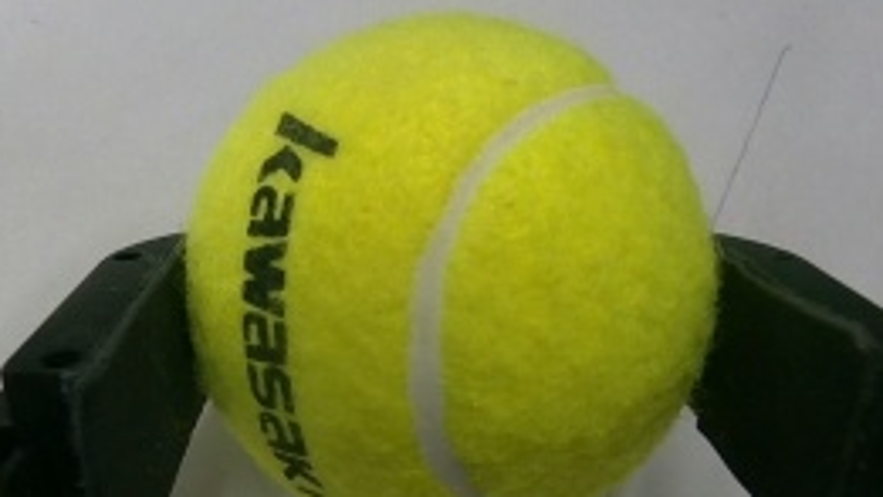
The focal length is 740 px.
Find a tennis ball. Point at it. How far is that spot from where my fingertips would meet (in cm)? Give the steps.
Where the fingertips would meet: pixel (428, 316), depth ≈ 10.8 cm
Tennis ball: pixel (451, 248), depth ≈ 6.4 cm
Ahead = object depth - fingertip depth = 6.4 - 10.8 = -4.4 cm
Right of the fingertips ≈ 0.0 cm
Down from the fingertips ≈ -0.4 cm
Straight-line distance = √(ahead² + right² + down²) = √((-4.4)² + 0.0² + (-0.4)²) = 4.4 cm
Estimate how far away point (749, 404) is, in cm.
8.9
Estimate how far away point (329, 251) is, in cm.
6.6
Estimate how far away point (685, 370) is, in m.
0.077
